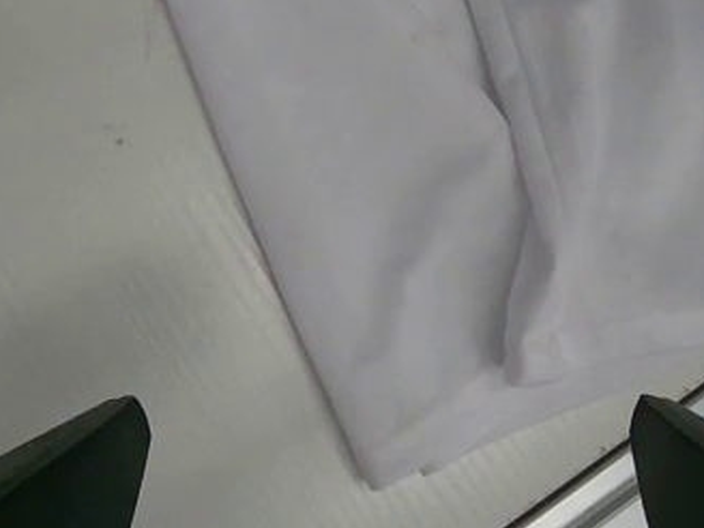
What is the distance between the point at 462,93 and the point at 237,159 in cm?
8.7

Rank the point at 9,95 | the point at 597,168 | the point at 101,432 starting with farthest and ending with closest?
the point at 597,168 > the point at 9,95 > the point at 101,432

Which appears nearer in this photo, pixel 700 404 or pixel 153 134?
pixel 153 134

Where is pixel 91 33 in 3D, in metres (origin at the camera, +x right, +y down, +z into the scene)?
(-0.090, -0.079, 0.306)

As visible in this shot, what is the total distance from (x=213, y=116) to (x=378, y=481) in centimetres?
14.6

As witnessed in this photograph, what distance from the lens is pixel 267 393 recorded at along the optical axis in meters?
0.32

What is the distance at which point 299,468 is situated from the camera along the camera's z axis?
0.32 meters

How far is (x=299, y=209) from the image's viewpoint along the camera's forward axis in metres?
0.32

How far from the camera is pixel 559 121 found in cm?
33.6

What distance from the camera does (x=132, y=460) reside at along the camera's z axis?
14.9 cm

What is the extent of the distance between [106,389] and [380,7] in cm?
16.9

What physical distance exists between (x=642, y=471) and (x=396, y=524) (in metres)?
0.19

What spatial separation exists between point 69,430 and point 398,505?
21.6 cm

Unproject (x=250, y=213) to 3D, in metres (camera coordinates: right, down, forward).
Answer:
(-0.038, -0.018, 0.314)

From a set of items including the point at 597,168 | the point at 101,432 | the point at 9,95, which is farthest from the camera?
the point at 597,168

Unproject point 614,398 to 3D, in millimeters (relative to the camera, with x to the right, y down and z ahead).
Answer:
(103, 53, 344)

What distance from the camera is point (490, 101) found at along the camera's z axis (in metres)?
0.33

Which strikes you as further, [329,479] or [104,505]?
[329,479]

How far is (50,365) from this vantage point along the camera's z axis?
0.999 ft

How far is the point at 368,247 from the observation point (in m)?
0.32

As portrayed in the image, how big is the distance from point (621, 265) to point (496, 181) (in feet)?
0.20

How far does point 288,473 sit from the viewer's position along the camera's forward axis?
1.049ft
